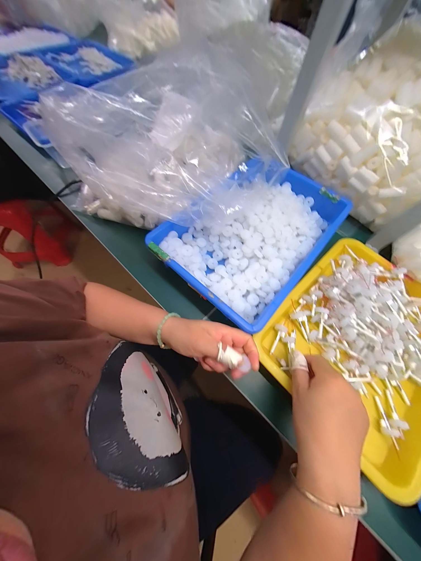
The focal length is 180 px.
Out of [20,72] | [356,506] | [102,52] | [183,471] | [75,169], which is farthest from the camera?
[102,52]

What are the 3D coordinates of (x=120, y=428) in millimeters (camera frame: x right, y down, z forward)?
(-107, 175, 213)

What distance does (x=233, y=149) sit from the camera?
380 millimetres

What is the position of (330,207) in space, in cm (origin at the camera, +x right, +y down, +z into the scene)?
(27.0, -16.3, 40.2)

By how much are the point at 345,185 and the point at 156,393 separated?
549 millimetres

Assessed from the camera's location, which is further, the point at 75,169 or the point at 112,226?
the point at 112,226

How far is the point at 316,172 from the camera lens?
1.411 feet

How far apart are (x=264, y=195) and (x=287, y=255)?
14.3 centimetres

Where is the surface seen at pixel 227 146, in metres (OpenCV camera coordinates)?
(0.037, -0.283, 0.380)

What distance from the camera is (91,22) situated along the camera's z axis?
0.91 metres

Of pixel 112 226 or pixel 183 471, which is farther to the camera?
pixel 112 226

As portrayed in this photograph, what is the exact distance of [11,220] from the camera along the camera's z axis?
0.82 meters

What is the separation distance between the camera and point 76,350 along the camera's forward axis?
0.700 feet

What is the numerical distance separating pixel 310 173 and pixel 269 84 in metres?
0.27

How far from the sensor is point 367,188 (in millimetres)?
370

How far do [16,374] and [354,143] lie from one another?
0.61 m

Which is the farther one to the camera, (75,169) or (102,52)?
(102,52)

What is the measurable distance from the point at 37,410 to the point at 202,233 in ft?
1.14

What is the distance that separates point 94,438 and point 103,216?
1.276 ft

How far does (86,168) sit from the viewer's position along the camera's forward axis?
0.881 feet

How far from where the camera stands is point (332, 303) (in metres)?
0.31

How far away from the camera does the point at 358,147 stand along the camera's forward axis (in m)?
0.35

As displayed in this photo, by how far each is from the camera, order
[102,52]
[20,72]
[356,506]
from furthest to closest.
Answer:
1. [102,52]
2. [20,72]
3. [356,506]
